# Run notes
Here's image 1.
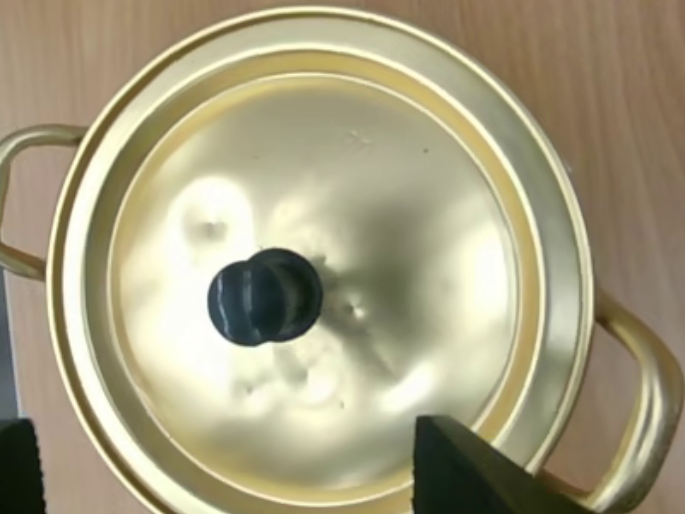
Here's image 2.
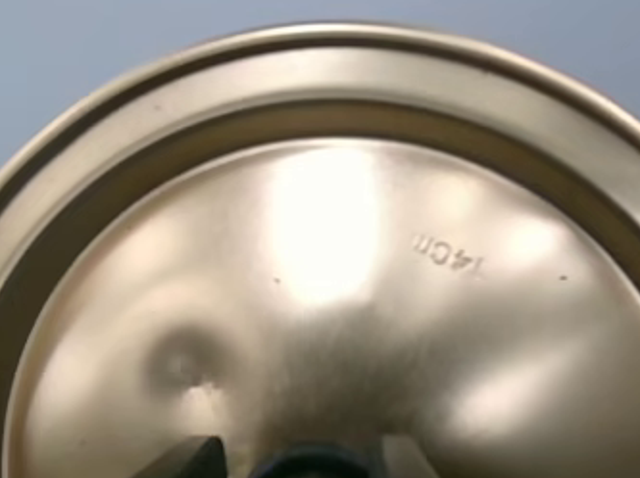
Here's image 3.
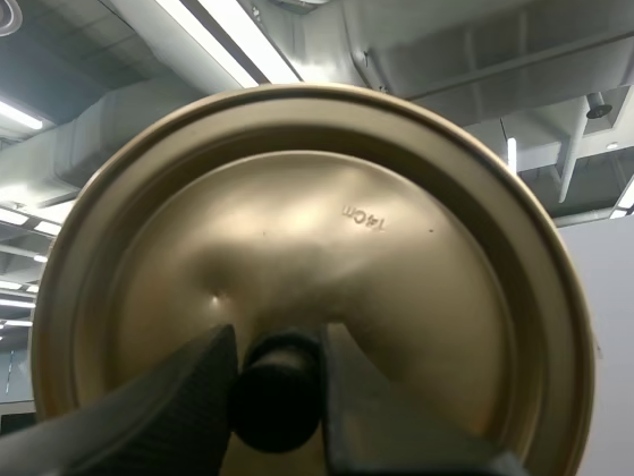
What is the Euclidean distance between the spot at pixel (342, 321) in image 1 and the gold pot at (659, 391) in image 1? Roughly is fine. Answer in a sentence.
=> The Euclidean distance from the spot at pixel (342, 321) in image 1 to the gold pot at (659, 391) in image 1 measures 8 cm.
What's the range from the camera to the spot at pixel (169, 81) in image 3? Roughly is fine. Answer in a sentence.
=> Relative to the camera, the spot at pixel (169, 81) in image 3 sits at a depth of 238 cm.
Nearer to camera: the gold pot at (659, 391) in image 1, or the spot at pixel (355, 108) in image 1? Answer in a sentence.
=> Comparing the gold pot at (659, 391) in image 1 and the spot at pixel (355, 108) in image 1, the smaller distance from the camera belongs to the gold pot at (659, 391) in image 1.
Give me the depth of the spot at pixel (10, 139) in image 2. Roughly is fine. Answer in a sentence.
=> The camera sees the spot at pixel (10, 139) in image 2 at a depth of 48 cm.
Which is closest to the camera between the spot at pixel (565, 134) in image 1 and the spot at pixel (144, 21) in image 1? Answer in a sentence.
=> Between the spot at pixel (565, 134) in image 1 and the spot at pixel (144, 21) in image 1, the one that comes first in depth is the spot at pixel (565, 134) in image 1.
